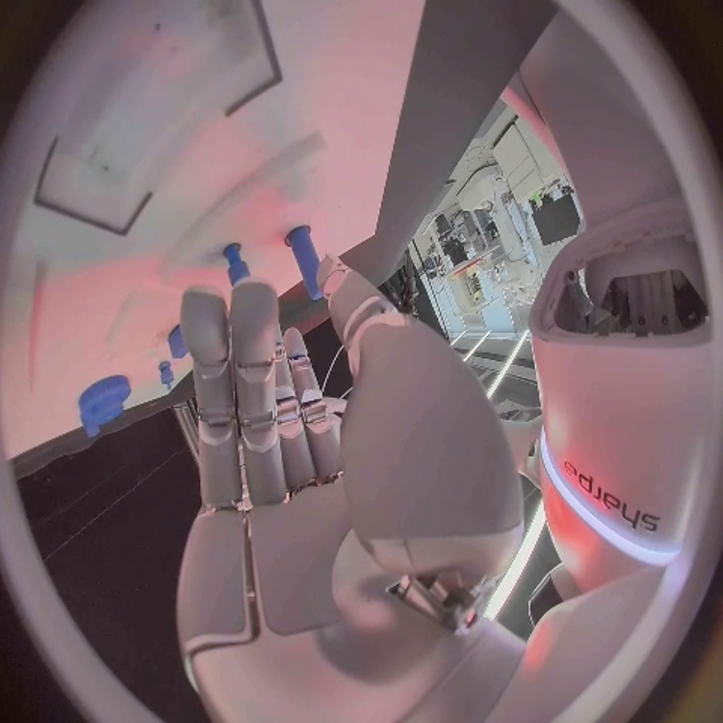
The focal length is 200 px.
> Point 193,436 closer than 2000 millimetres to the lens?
Yep.
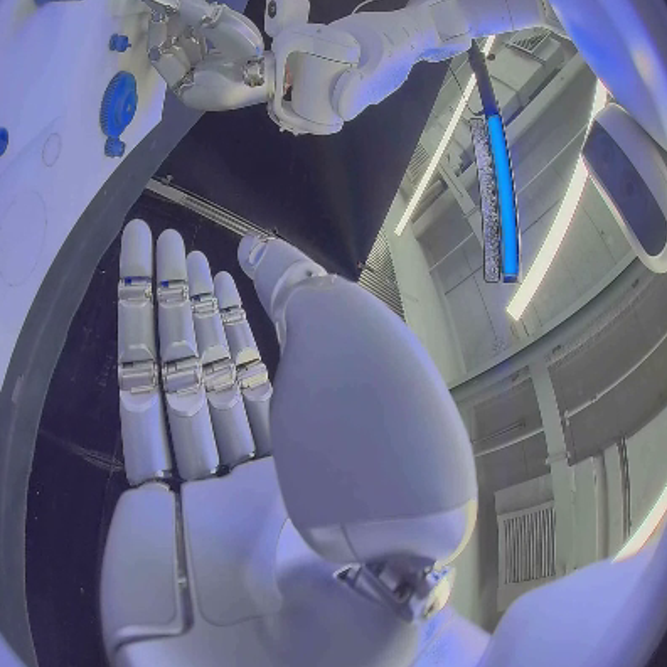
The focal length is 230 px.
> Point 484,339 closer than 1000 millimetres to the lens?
Nope.
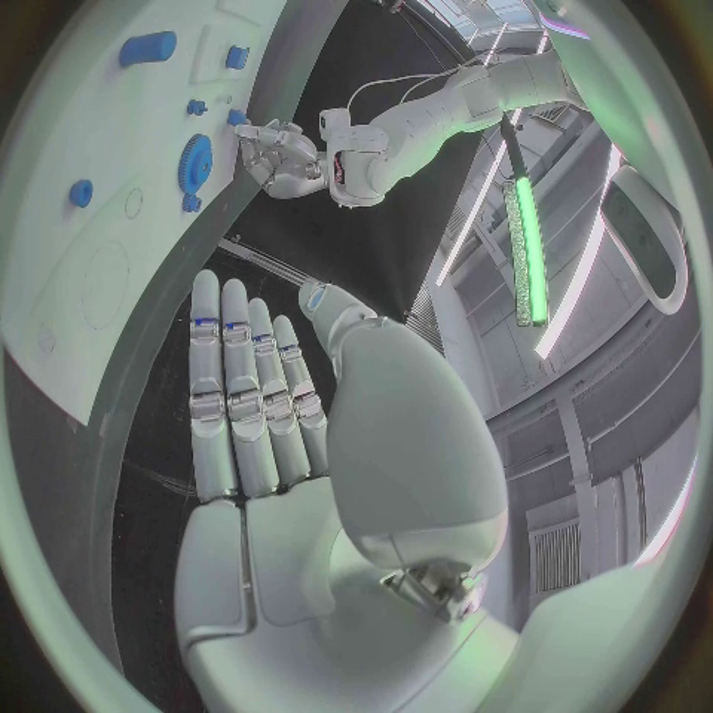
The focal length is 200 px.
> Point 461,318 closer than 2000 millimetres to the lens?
Nope.
